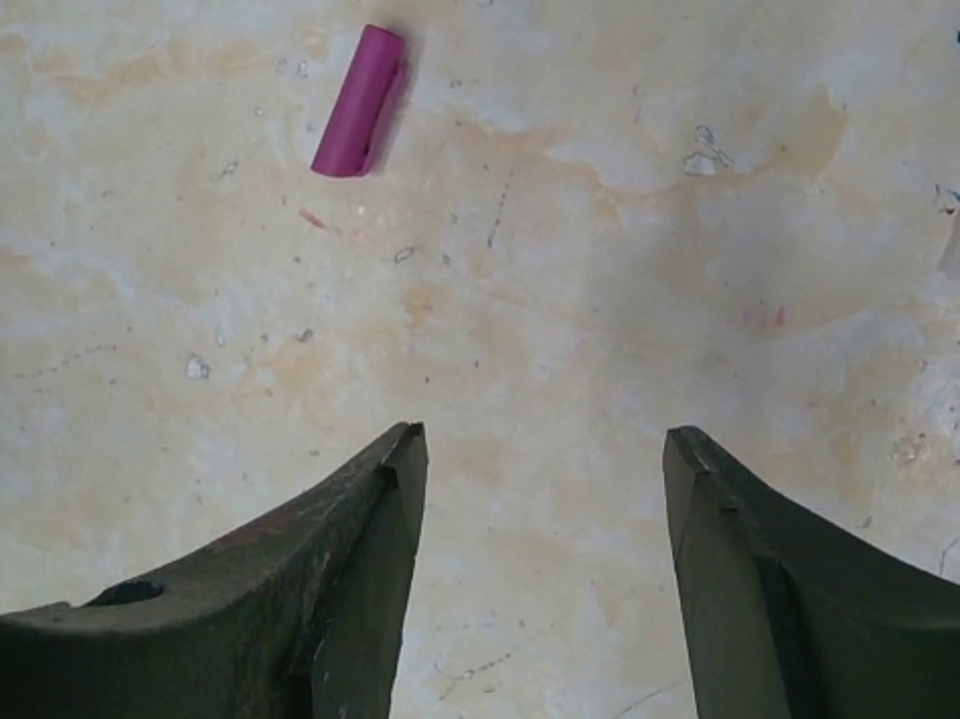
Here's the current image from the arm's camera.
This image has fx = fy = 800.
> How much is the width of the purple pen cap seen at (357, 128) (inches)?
About 0.6 inches.
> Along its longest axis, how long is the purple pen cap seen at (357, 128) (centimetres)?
It's about 4.0 centimetres long.
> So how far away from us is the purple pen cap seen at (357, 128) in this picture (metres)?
About 0.210 metres.
